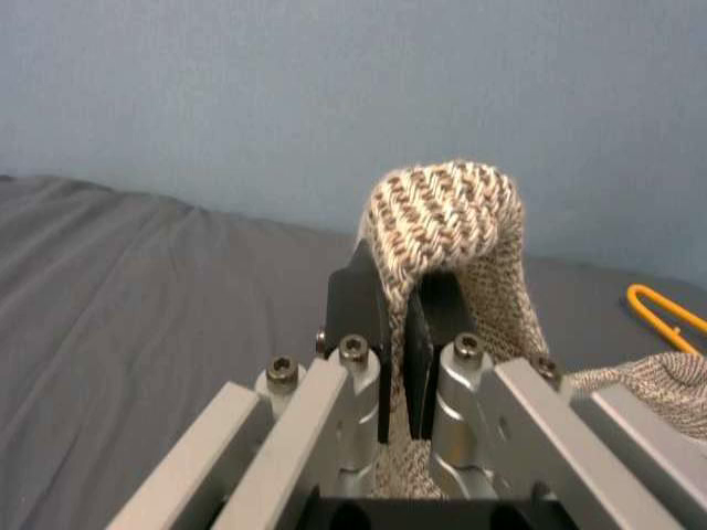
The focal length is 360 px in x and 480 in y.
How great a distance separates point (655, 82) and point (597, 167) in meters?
0.105

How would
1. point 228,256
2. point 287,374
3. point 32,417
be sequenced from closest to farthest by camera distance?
point 287,374
point 32,417
point 228,256

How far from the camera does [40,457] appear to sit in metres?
0.277

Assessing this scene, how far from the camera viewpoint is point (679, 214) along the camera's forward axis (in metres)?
0.593

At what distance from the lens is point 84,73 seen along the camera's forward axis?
0.510 m

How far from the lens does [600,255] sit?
0.625 m

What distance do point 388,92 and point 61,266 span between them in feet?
1.480

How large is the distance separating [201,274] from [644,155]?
2.168 feet

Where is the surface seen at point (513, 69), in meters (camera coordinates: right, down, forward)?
(0.226, -0.207, 0.496)

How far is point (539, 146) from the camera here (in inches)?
21.33

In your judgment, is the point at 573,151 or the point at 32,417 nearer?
the point at 32,417

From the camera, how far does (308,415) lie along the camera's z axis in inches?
2.81

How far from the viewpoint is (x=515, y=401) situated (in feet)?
0.243

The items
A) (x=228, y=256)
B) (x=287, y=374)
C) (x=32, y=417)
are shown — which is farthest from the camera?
(x=228, y=256)

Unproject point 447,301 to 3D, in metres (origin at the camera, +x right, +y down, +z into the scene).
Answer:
(0.029, 0.008, 0.109)

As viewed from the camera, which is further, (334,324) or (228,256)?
(228,256)

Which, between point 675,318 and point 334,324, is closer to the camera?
point 334,324

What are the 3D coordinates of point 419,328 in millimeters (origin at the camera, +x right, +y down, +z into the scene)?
(20, 14, 105)

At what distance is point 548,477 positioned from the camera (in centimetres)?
6.6

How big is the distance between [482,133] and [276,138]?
0.312 m

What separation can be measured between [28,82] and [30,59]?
28 mm

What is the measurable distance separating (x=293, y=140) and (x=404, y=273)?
1.562 feet

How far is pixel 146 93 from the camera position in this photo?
52.3 cm
